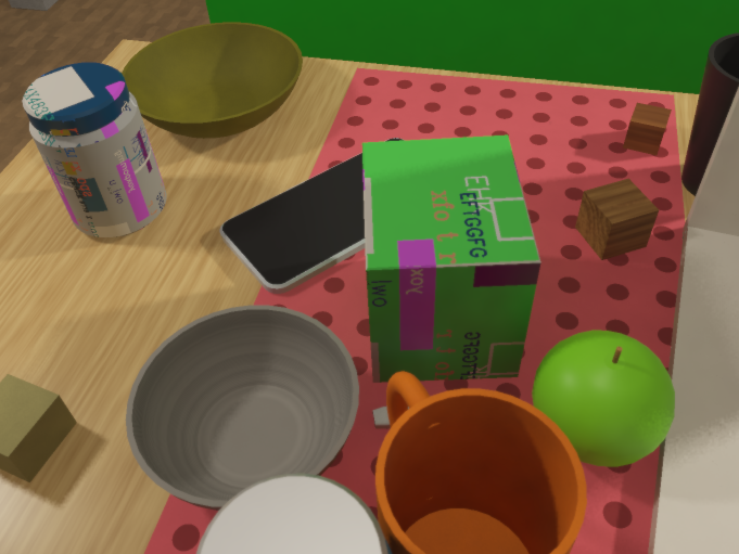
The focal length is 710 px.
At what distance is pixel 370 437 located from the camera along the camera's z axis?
0.38 metres

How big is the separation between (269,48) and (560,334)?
13.75 inches

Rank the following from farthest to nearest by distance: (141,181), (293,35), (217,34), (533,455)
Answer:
(293,35), (217,34), (141,181), (533,455)

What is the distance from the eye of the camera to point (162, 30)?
199.2 centimetres

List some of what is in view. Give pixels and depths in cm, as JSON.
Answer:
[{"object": "cube", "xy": [615, 218], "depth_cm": 44.0}, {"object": "jar", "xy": [96, 149], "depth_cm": 43.3}, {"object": "block", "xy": [17, 427], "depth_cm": 36.2}, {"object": "mug", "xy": [475, 489], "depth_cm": 33.4}]

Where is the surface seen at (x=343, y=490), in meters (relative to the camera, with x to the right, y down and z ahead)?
(-0.008, 0.068, 0.230)

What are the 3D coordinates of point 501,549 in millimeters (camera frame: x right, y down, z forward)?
(62, 127, 338)

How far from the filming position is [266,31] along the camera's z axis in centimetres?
59.8

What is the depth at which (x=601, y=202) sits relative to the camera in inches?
17.74

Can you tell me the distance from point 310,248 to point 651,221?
0.707 ft

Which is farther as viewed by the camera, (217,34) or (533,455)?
(217,34)

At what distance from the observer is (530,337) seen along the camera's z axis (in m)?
0.42

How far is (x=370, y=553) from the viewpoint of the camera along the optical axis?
0.22 meters

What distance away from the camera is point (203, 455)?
1.228ft

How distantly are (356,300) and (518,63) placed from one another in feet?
1.58

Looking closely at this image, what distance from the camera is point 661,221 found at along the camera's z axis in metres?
0.48

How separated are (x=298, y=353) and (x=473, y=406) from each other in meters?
0.14

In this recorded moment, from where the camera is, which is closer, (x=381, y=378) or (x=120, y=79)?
(x=381, y=378)
